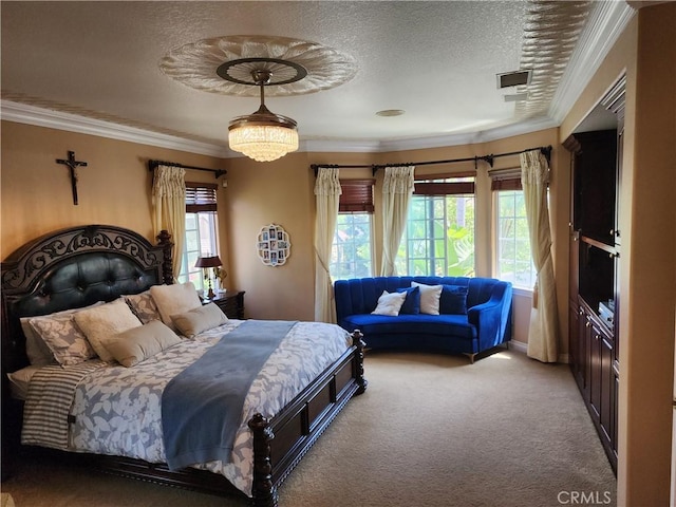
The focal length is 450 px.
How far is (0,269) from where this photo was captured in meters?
3.20

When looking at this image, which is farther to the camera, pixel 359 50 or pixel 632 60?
pixel 359 50

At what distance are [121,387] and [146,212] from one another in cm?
237

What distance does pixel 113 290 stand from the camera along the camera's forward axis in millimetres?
4098

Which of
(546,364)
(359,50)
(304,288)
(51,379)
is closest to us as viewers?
(359,50)

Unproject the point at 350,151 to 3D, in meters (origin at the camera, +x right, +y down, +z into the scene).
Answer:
(0.16, -1.31, 5.85)

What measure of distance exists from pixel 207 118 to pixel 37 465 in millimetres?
3027

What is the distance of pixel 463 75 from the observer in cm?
311

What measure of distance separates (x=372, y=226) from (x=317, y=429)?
3260 mm

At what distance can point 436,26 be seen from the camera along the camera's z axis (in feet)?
7.52

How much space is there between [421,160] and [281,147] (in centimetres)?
329

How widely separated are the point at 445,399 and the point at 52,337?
312 cm

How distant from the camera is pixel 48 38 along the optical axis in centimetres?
229

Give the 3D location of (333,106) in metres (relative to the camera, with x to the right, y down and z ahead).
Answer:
(-0.04, -1.25, 3.87)

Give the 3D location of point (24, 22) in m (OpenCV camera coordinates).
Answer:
(-1.45, -1.07, 2.10)

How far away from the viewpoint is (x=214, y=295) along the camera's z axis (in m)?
5.20

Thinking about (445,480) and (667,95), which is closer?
(667,95)

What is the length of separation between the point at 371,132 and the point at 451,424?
320 centimetres

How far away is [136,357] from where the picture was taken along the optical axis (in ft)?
10.4

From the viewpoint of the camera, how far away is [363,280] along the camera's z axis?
5.73 m

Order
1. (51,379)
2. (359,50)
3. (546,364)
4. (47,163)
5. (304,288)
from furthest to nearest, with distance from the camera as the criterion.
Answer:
1. (304,288)
2. (546,364)
3. (47,163)
4. (51,379)
5. (359,50)

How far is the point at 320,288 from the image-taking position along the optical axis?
5707mm

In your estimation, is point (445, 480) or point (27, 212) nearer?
point (445, 480)
